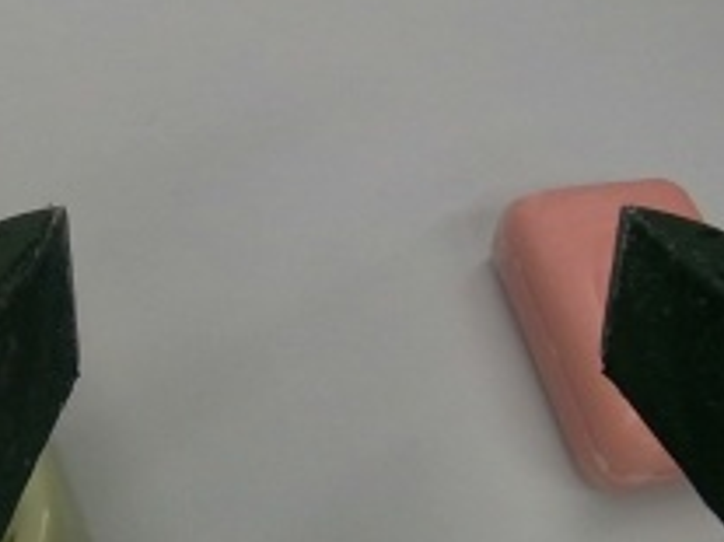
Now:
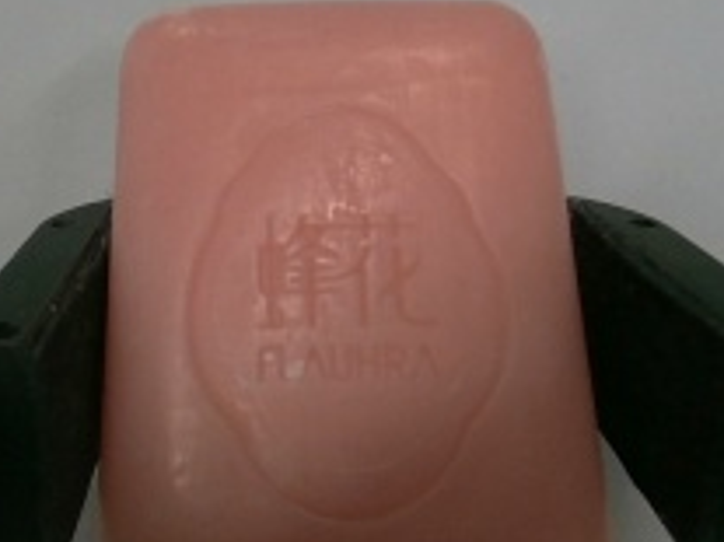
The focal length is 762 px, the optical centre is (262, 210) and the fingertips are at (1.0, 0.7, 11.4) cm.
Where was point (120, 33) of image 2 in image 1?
[497, 202]
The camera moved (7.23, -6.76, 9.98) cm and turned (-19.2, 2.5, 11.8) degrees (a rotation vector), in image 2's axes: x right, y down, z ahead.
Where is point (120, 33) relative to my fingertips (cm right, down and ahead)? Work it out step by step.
In image 1: (497, 202)
Lens distortion: small
Without the rotation = (497, 202) rotated by (19.2, -2.5, -11.8) degrees = (442, -110)
Shift in x = 442 − 120 = 322 px
Pixels from centre = 442 − 262 = 180 px
Depth = (focal length × move right − pixels from centre × move ahead) ÷ shift = (762 × 7.23 − 180 × 9.98) ÷ 322 = (5509.26 − 1796.4) ÷ 322 = 3712.86 ÷ 322 = 11.5 cm
Right of the camera = (x − centre x) × depth ÷ focal length = (120 − 262) × 11.5 ÷ 762 = -2.1 cm
Down from the camera = (y − centre y) × depth ÷ focal length = (33 − 210) × 11.5 ÷ 762 = -2.7 cm
From the fingertips = (right, down, depth) − fingertips = (-2.1, -2.7, 11.5) − (1.0, 0.7, 11.4) = (-3.1, -3.4, 0.1) cm
Would the fingertips close on that exact spot? no
